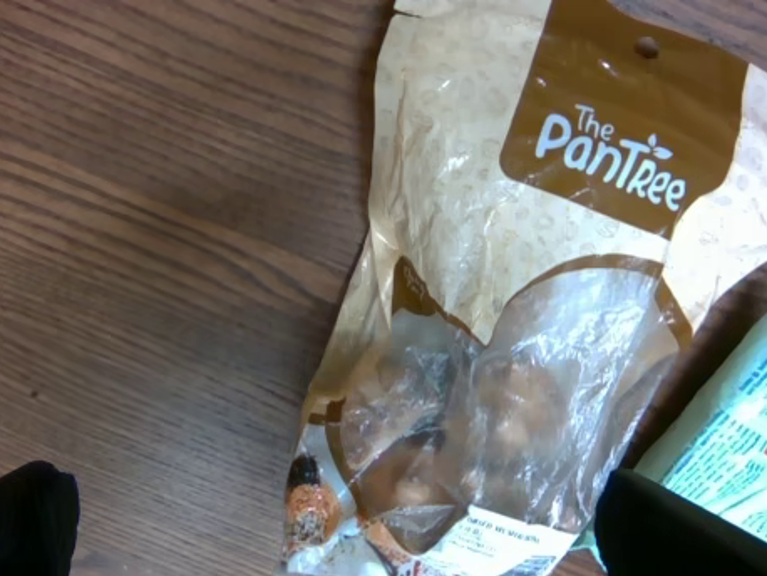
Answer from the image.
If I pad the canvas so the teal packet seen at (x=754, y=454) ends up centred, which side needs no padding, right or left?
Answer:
left
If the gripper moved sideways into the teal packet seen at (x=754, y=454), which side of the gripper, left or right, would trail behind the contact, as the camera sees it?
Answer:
left
